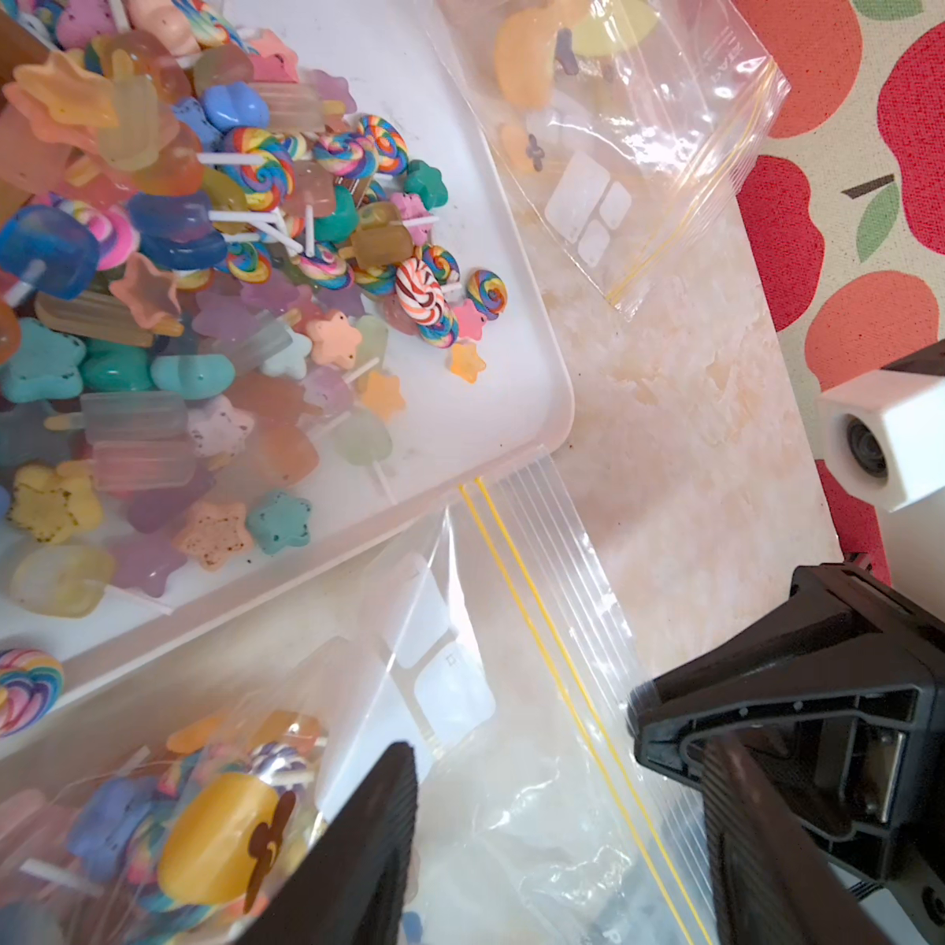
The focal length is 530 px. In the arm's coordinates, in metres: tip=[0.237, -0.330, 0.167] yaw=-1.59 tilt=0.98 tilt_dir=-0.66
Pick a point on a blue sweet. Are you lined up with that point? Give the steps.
Blue sweet: at (38, 376)
Spot straight below the gripper: (293, 683)
Gap right in the image ~ -0.086 m
Gap up in the image ~ 0.086 m
Image right, in the arm's axes = (cos(yaw), sin(yaw)) = (cos(-1.59), sin(-1.59)) = (-0.019, -1.000)
Image up, in the arm's axes = (-sin(yaw), cos(yaw)) = (1.000, -0.019)
Move = gap right * image right + gap up * image up = -0.086 * (-0.019, -1.000) + 0.086 * (1.000, -0.019) = (0.088, 0.084) m
New position = tip + move = (0.237, -0.330) + (0.088, 0.084) = (0.325, -0.246) m
Length of the move = sqrt(0.088**2 + 0.084**2) = 0.122 m
Lined up (within 0.02 m)? 0.122 >= 0.02, so no
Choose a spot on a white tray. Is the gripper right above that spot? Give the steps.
White tray: at (464, 431)
Spot straight below the gripper: (293, 683)
Gap right in the image ~ 0.070 m
Gap up in the image ~ 0.110 m
Image right, in the arm's axes = (cos(yaw), sin(yaw)) = (cos(-1.59), sin(-1.59)) = (-0.019, -1.000)
Image up, in the arm's axes = (-sin(yaw), cos(yaw)) = (1.000, -0.019)
Move = gap right * image right + gap up * image up = 0.070 * (-0.019, -1.000) + 0.110 * (1.000, -0.019) = (0.109, -0.072) m
New position = tip + move = (0.237, -0.330) + (0.109, -0.072) = (0.346, -0.402) m
Length of the move = sqrt(0.109**2 + (-0.072)**2) = 0.131 m
Lined up (within 0.02 m)? 0.131 >= 0.02, so no
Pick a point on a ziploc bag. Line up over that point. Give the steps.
Ziploc bag: at (176, 851)
Spot straight below the gripper: (293, 683)
Gap right in the image ~ -0.040 m
Gap up in the image ~ -0.029 m
Image right, in the arm's axes = (cos(yaw), sin(yaw)) = (cos(-1.59), sin(-1.59)) = (-0.019, -1.000)
Image up, in the arm's axes = (-sin(yaw), cos(yaw)) = (1.000, -0.019)
Move = gap right * image right + gap up * image up = -0.040 * (-0.019, -1.000) + (-0.029) * (1.000, -0.019) = (-0.028, 0.041) m
New position = tip + move = (0.237, -0.330) + (-0.028, 0.041) = (0.209, -0.289) m
Length of the move = sqrt((-0.028)**2 + 0.041**2) = 0.050 m
Lined up before the move (within 0.02 m)? 0.050 >= 0.02, so no
